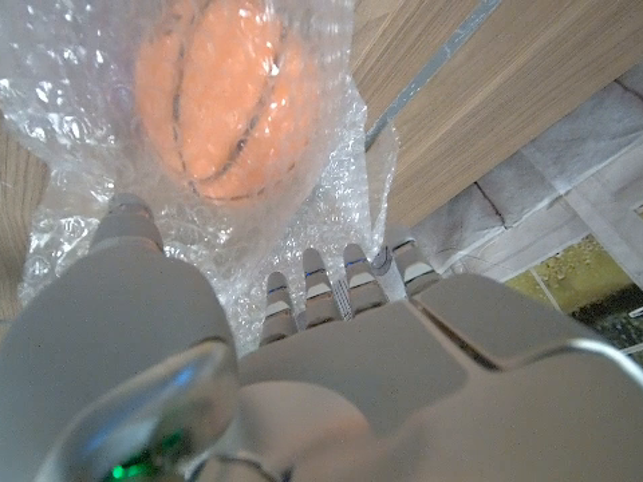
**Estimate the real-world distance between the surface at <533, 209> and the surface at <369, 23>.
A. 21.9 cm B. 36.8 cm**
B. 36.8 cm

**Estimate the real-world distance between the surface at <604, 82> and the surface at <588, 308>.
A. 56.3 cm B. 121.5 cm C. 12.1 cm D. 26.1 cm**
D. 26.1 cm

**Estimate the real-world distance between the surface at <379, 19> and the surface at <448, 62>.
A. 67.2 cm B. 18.3 cm C. 9.6 cm D. 35.1 cm**
C. 9.6 cm

**The surface at <533, 209> and the surface at <588, 308>: which one is nearer to the camera?
A. the surface at <533, 209> B. the surface at <588, 308>**
B. the surface at <588, 308>

**Need the closer of the surface at <369, 23> and the surface at <535, 98> to the camera.
A. the surface at <535, 98> B. the surface at <369, 23>**
B. the surface at <369, 23>

